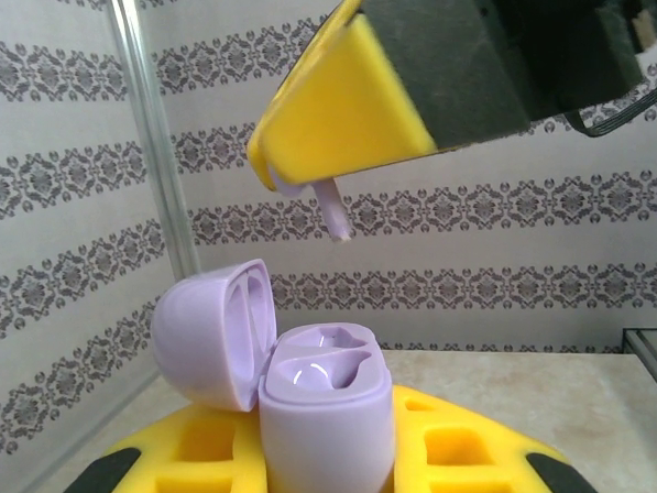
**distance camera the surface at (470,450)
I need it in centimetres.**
6.7 cm

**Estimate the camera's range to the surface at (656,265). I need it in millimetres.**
604 mm

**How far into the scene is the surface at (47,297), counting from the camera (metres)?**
0.565 m

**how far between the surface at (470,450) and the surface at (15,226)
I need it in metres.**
0.620 m

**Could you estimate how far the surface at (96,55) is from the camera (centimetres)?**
65.9 cm

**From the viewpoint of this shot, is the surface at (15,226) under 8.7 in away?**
Nope

